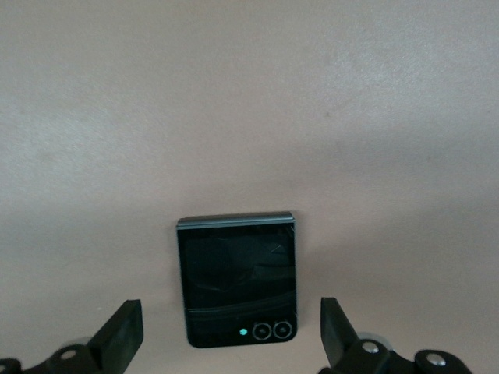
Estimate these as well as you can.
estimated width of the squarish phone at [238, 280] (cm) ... 6.9
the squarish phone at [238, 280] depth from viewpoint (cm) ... 18.6
